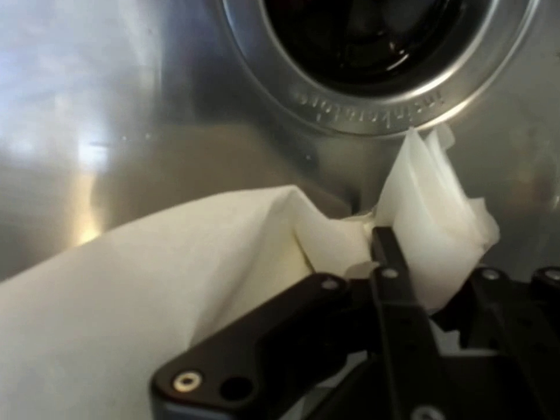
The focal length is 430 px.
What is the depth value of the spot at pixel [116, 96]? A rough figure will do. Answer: About 148 mm.
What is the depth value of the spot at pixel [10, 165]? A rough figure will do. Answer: About 153 mm.
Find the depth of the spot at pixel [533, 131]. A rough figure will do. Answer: About 179 mm.
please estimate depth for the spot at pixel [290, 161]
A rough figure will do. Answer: About 168 mm.
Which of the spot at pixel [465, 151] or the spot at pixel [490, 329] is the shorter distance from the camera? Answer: The spot at pixel [490, 329].
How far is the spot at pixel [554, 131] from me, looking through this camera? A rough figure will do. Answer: About 181 mm.
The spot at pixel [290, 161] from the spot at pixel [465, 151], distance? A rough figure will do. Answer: About 77 mm.
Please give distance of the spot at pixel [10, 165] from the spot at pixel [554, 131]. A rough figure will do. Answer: About 214 mm.
